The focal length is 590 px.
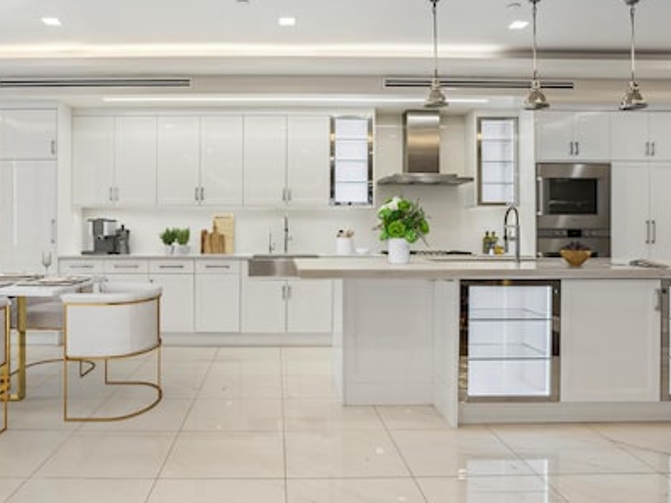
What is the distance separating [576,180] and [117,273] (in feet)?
15.3

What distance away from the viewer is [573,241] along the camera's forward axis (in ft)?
20.2

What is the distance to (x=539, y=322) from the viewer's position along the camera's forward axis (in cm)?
360

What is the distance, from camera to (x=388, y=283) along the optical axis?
380cm

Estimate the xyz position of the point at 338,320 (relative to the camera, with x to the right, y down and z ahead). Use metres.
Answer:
(0.01, 0.47, 4.03)

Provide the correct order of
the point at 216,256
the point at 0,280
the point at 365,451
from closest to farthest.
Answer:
1. the point at 365,451
2. the point at 0,280
3. the point at 216,256

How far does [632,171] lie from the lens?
6.22 meters

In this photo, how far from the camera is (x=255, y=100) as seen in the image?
227 inches

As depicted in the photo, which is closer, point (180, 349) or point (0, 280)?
point (0, 280)

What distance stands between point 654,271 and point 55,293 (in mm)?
3454

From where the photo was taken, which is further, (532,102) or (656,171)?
(656,171)

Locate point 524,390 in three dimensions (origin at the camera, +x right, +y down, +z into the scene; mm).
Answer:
(1101, 817, 3590)

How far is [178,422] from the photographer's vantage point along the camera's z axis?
3.44 m

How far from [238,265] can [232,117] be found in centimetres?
154

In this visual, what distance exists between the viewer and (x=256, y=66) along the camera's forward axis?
5.34 m

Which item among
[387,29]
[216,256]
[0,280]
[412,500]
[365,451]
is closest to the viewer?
[412,500]

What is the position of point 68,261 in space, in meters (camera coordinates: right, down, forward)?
(-2.64, 0.10, 5.64)

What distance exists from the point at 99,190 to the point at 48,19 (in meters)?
1.92

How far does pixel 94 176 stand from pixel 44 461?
3810 millimetres

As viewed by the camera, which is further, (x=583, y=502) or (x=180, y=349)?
(x=180, y=349)

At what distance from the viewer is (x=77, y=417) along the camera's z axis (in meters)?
3.45

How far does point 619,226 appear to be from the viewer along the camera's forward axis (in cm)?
621

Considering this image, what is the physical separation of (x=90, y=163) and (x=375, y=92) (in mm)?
2995
